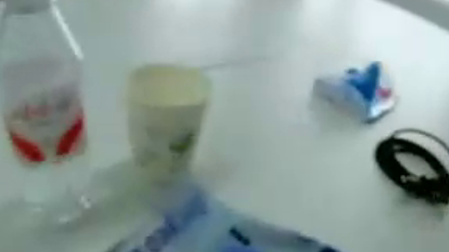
- Across the image, toward the paper cup, which way does the plastic bottle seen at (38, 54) need to go? Left or right? Format: JSON
- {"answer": "right"}
- Is a gripper opening of 3 cm wide enough to fit around the paper cup? Format: JSON
- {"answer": false}
- quick one: in the image, would the paper cup go down or up to get to the plastic bottle? Format: JSON
- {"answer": "up"}
